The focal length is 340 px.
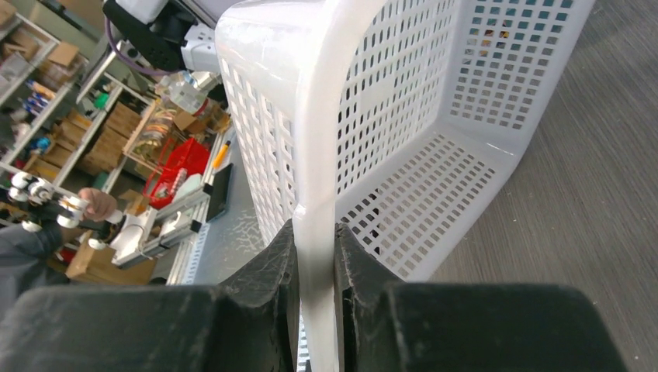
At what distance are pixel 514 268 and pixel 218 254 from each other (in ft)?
1.893

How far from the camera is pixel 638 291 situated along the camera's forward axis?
27.4 cm

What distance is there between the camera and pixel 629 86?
1.170 feet

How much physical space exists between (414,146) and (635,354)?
9.67 inches

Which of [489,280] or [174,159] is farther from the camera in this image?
[174,159]

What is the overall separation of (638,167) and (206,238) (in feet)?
2.518

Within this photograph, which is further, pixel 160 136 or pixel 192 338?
pixel 160 136

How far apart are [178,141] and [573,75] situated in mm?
3783

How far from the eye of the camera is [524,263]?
338 mm

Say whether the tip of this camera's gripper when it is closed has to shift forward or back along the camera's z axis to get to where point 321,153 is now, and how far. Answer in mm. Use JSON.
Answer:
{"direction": "back", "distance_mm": 46}

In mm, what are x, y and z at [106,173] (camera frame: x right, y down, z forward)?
(-2380, -185, 3628)

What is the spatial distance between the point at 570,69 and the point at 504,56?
176 millimetres

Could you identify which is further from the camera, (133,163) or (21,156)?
(133,163)

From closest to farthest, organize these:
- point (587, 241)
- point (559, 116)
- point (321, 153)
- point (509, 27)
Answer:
1. point (321, 153)
2. point (509, 27)
3. point (587, 241)
4. point (559, 116)

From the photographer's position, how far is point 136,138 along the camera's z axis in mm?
3470

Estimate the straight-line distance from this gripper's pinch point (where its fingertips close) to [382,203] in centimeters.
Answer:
17.3

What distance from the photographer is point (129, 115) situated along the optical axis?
3917 mm

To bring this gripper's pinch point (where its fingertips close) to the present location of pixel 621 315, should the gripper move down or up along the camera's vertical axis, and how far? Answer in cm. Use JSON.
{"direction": "down", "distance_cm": 8.5}

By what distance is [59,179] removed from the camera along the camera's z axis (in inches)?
127.06

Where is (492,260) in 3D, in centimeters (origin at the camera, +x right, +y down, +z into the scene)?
(18.0, 7.5, 36.0)

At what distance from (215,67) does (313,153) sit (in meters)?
0.513

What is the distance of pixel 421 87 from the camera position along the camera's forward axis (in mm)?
315

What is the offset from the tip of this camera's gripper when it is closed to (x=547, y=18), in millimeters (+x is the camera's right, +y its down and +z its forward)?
(181, -155, 116)

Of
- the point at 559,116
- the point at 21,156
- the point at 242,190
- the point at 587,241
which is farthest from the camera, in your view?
the point at 21,156

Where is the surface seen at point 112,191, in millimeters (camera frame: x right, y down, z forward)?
(-2243, 17, 3521)

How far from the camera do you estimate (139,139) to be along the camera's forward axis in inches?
136.69

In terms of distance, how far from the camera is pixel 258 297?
0.233 feet
